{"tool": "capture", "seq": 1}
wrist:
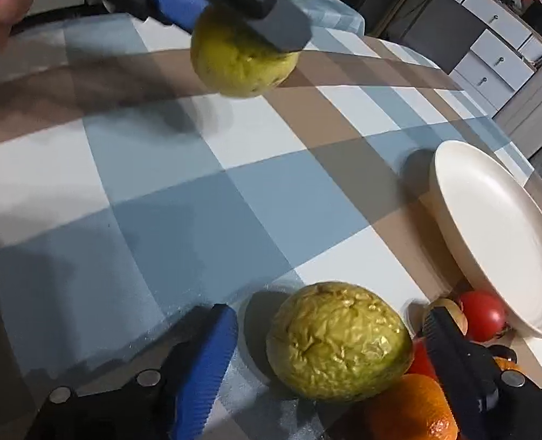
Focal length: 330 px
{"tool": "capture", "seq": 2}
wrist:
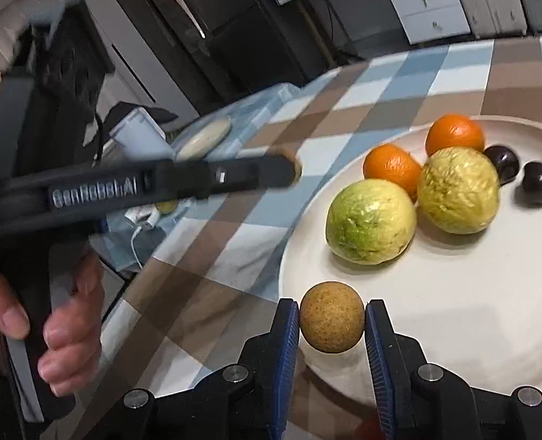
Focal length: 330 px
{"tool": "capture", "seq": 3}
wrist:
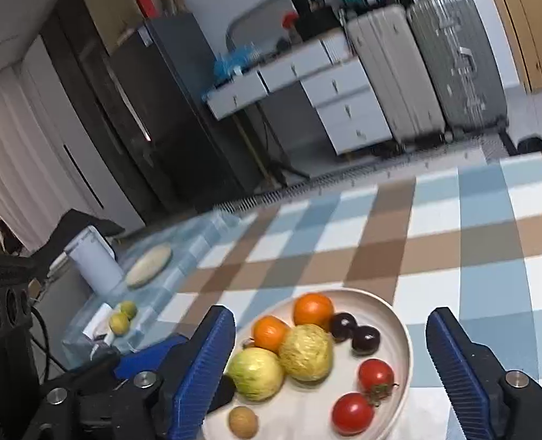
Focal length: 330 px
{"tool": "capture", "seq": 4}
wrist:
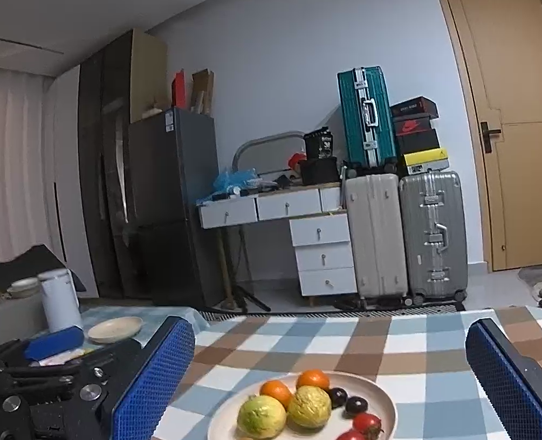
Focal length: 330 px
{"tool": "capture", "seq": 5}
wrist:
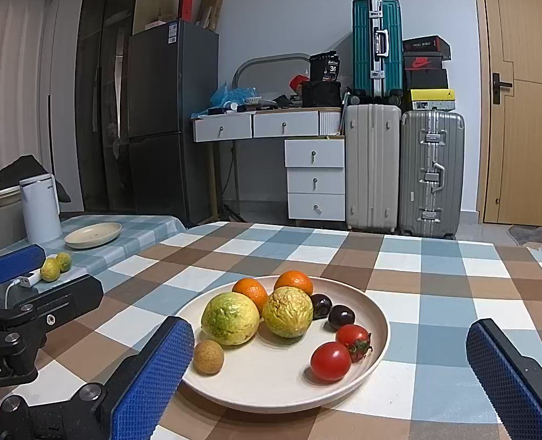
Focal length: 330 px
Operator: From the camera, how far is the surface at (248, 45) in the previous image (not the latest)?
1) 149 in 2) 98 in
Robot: 2)
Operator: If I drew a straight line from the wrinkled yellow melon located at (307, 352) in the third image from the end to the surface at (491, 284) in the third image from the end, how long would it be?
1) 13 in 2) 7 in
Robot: 2)
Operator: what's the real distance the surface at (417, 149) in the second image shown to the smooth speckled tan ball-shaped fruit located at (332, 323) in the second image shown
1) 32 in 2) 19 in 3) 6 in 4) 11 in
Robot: 3)
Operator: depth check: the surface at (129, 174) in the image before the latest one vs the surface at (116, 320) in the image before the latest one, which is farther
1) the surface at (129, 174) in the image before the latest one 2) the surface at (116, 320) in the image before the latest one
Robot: 1)
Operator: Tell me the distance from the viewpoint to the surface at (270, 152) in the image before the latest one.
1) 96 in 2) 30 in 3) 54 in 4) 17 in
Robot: 1)
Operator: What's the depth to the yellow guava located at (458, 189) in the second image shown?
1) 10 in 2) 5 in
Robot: 2)
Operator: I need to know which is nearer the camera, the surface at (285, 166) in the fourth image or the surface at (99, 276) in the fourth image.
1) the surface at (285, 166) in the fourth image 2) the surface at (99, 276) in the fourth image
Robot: 1)
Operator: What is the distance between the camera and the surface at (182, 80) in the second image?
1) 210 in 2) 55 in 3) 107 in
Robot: 3)
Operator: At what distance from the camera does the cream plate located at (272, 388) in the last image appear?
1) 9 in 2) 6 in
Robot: 1)
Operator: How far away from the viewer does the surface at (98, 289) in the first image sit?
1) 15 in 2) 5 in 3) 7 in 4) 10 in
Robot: 2)
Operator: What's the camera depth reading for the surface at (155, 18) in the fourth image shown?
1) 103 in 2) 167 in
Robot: 1)
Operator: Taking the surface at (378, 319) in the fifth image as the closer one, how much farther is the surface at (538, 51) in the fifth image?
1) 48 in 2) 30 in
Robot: 1)
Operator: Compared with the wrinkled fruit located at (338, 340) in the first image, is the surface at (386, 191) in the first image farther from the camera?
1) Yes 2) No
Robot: 1)
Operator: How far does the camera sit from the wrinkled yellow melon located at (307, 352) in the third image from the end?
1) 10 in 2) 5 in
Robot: 1)
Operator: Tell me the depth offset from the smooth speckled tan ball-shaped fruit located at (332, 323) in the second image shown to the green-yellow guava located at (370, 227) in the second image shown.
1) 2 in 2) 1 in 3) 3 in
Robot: 1)
